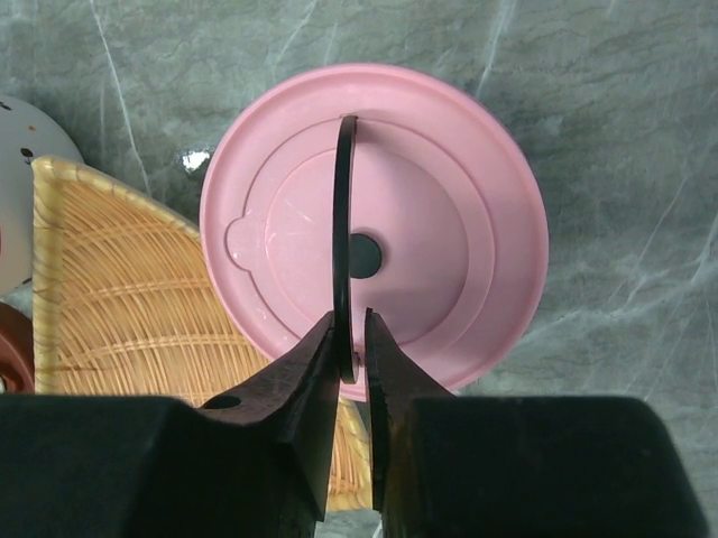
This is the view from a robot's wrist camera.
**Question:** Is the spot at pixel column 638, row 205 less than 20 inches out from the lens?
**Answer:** yep

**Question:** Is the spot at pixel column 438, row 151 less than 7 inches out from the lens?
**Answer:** yep

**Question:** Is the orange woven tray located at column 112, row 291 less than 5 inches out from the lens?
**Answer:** nope

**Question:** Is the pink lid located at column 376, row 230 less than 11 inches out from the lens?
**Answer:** yep

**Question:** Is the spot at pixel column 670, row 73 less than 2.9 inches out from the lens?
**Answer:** nope

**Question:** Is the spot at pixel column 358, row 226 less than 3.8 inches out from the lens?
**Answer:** nope

